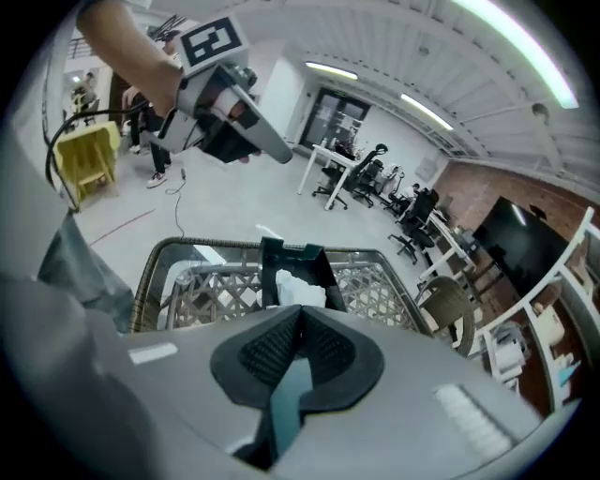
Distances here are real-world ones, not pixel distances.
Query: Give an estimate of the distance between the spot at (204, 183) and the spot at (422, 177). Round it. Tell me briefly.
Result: Around 5.6 meters, point to point.
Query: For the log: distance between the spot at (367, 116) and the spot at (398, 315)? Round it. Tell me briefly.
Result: Just about 5.3 meters.
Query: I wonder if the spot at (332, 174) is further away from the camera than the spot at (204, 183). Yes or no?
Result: yes
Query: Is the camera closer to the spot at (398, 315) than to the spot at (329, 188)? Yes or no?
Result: yes
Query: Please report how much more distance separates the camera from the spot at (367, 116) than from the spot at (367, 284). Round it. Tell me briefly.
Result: Roughly 3.1 meters.
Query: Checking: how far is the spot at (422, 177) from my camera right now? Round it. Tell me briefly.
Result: Estimated at 3.5 meters.
